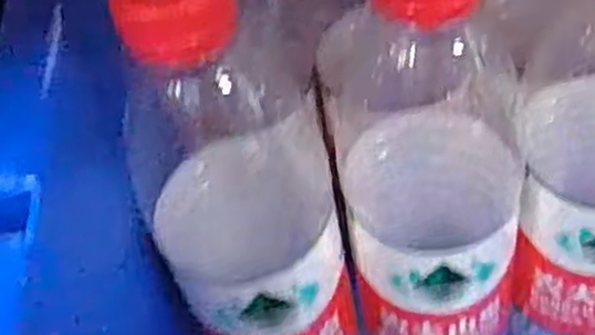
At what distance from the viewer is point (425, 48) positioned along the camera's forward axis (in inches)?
9.13

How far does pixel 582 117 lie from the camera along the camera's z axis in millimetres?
296

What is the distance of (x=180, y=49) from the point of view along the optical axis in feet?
0.725

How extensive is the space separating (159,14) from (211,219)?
0.353ft

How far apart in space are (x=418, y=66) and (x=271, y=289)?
0.091m

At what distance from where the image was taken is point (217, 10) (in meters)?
0.220

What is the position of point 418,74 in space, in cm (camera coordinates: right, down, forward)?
(3.5, -2.7, 23.6)

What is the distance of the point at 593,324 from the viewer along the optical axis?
0.327 metres

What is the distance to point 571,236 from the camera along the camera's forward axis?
28.8cm

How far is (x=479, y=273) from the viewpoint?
0.933 ft

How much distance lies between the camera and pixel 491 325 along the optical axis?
1.059 ft

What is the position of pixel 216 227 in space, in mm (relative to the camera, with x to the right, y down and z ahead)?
(-30, 22, 306)

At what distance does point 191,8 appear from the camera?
0.715 ft

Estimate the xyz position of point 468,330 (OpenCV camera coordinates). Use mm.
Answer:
(65, 62, 312)

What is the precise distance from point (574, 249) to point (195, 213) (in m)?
0.138
